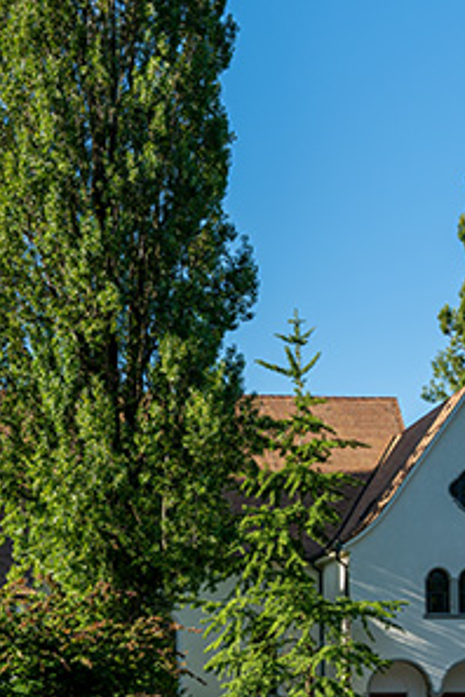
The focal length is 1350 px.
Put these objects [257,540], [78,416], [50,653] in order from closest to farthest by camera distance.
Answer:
[50,653], [78,416], [257,540]

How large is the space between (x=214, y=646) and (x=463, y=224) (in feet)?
54.8

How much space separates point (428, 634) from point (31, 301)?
1672 cm

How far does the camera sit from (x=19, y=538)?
28.7 meters

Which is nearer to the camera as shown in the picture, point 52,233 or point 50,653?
point 50,653

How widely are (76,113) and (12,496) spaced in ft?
26.9

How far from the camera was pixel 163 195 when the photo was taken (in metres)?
28.7

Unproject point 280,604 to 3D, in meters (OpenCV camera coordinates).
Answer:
(1.23, 6.54, 34.38)

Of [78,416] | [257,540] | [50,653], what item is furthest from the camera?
[257,540]

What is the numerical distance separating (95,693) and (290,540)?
50.7 feet

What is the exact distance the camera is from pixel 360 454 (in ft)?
151

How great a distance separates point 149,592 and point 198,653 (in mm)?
13252

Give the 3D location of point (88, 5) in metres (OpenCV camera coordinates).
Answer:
(-3.09, -7.30, 28.93)

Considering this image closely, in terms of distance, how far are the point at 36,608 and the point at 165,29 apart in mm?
13389

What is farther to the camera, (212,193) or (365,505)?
(365,505)

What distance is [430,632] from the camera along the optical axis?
126ft

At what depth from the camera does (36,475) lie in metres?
27.5

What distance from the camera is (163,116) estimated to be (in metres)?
28.0

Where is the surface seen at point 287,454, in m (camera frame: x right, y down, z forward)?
(1.46, 2.83, 36.20)

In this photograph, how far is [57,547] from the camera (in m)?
26.9

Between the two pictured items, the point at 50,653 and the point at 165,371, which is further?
the point at 165,371

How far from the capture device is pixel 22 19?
2857 centimetres

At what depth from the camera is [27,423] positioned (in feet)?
92.4
